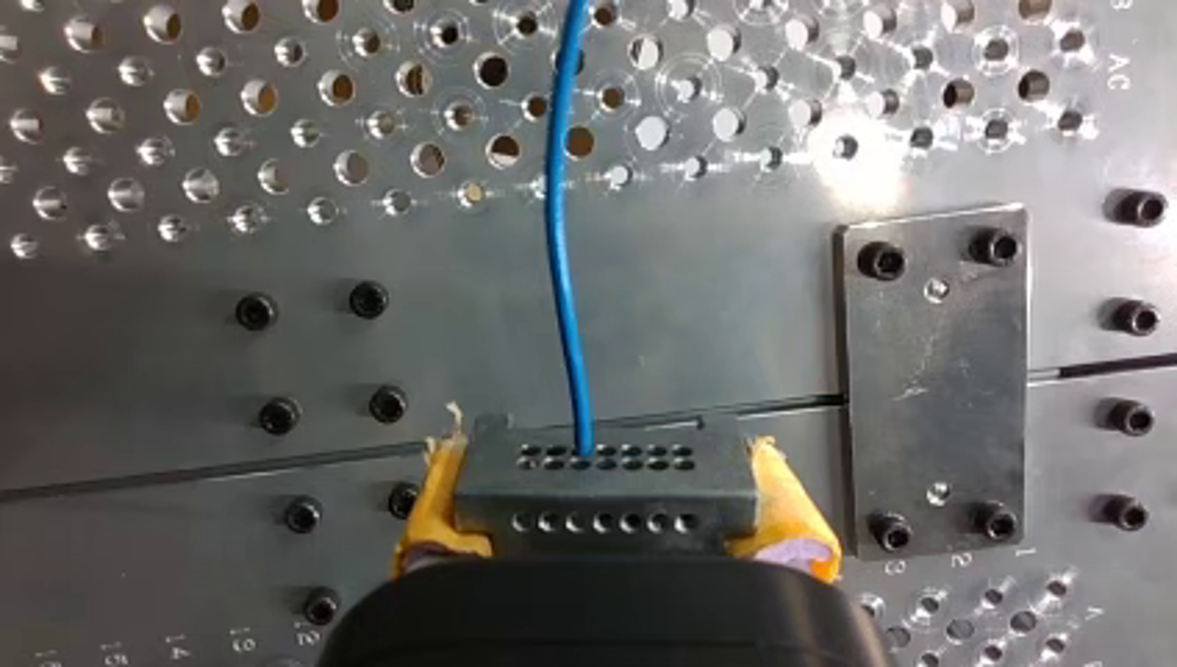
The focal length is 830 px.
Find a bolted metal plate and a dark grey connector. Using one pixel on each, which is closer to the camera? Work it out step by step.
Bolted metal plate: pixel (934, 376), depth ≈ 23.6 cm
Dark grey connector: pixel (603, 487), depth ≈ 10.9 cm
Compare the depths: 10.9 < 23.6
Closer to the camera: dark grey connector
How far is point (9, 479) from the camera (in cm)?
24.1
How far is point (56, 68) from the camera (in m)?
0.212
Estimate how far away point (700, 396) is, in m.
0.240
